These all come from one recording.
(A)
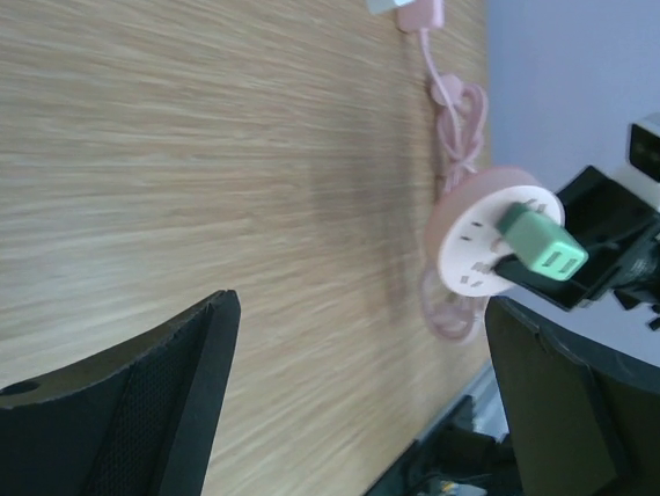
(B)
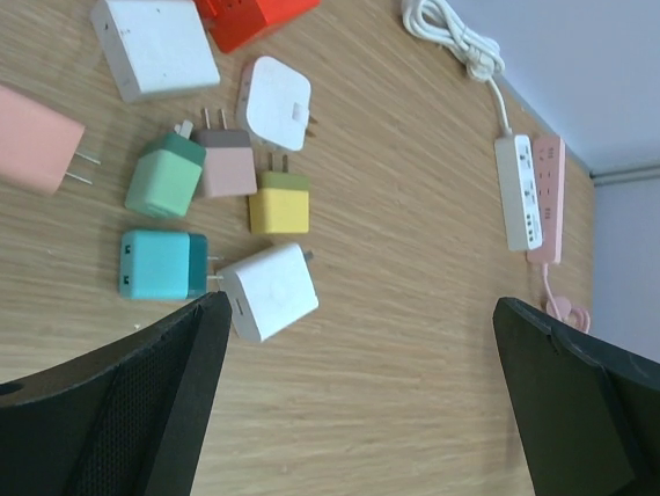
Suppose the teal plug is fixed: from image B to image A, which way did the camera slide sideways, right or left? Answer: left
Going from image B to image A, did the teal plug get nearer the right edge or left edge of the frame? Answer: right edge
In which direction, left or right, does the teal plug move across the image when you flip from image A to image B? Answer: left
